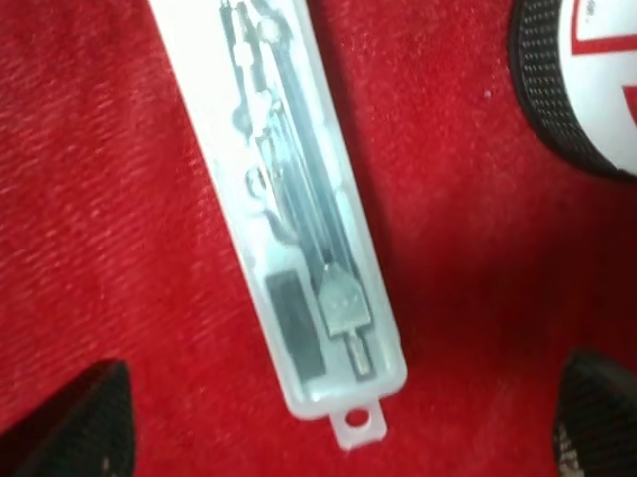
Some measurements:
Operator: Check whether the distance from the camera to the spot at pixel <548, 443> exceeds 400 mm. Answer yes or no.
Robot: No.
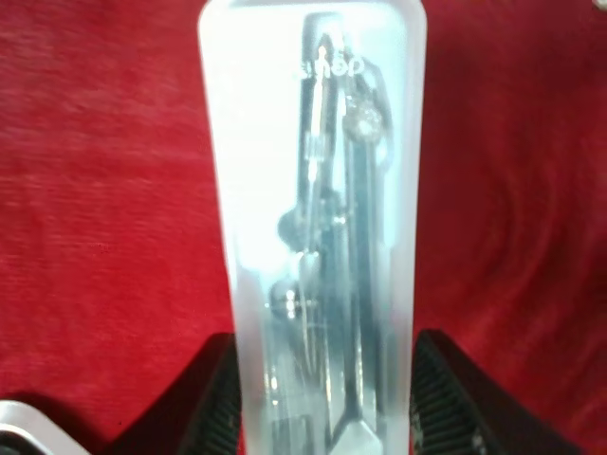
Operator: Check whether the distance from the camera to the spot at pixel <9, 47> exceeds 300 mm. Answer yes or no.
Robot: No.
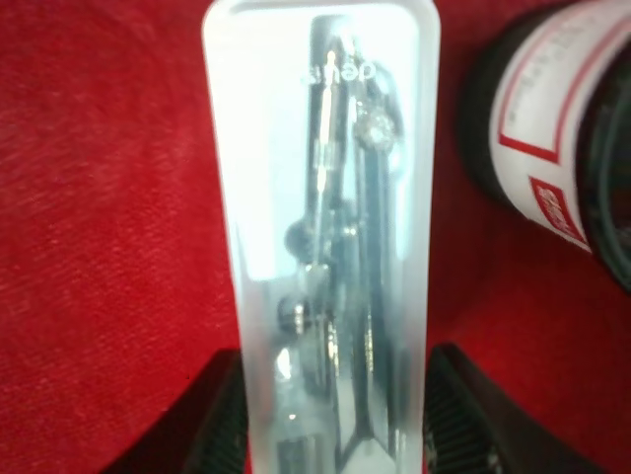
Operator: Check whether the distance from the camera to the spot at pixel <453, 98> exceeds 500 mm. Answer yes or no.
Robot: No.
